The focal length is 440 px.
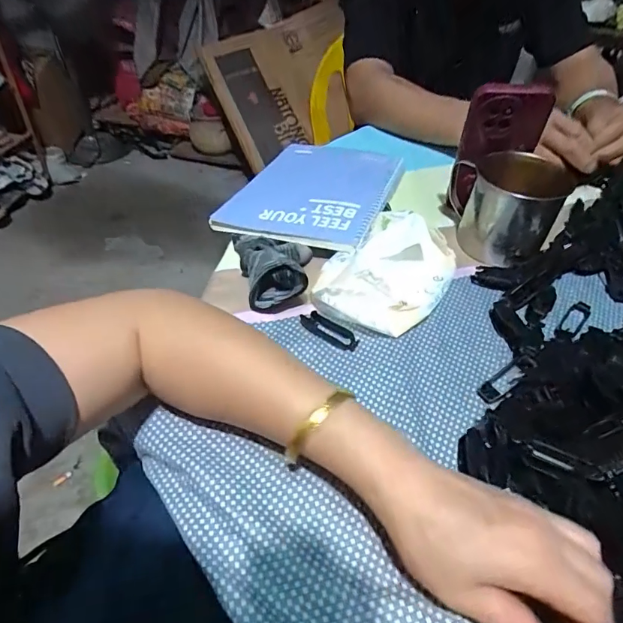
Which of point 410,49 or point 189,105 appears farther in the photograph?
point 189,105

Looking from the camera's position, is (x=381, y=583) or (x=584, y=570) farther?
(x=381, y=583)

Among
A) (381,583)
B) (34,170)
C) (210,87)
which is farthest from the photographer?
(210,87)

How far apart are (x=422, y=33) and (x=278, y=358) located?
787 mm

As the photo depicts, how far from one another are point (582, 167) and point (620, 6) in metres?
1.806

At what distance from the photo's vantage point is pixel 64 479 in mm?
1125

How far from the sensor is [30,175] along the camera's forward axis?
84.27 inches

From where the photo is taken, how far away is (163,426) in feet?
1.082

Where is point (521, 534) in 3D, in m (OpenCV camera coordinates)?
(0.103, 0.109, 0.215)

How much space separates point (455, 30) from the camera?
2.752ft

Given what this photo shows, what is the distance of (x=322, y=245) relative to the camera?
46.5 cm

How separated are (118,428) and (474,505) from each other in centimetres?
33.3

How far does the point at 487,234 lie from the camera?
1.531 feet

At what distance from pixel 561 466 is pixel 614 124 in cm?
56.2

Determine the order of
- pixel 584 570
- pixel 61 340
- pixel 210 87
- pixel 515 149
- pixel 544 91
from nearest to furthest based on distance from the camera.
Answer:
1. pixel 584 570
2. pixel 61 340
3. pixel 544 91
4. pixel 515 149
5. pixel 210 87

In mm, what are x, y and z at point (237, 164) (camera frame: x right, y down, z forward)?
(-457, -911, 2709)

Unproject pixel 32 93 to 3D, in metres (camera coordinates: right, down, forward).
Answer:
(-1.460, -1.141, 2.295)

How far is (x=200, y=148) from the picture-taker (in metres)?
2.729

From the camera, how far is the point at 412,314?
1.294 ft

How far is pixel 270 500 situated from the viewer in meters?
0.286

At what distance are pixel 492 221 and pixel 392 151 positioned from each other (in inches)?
10.74

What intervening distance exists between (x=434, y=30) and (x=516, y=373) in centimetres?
72.4

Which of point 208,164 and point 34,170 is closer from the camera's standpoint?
point 34,170
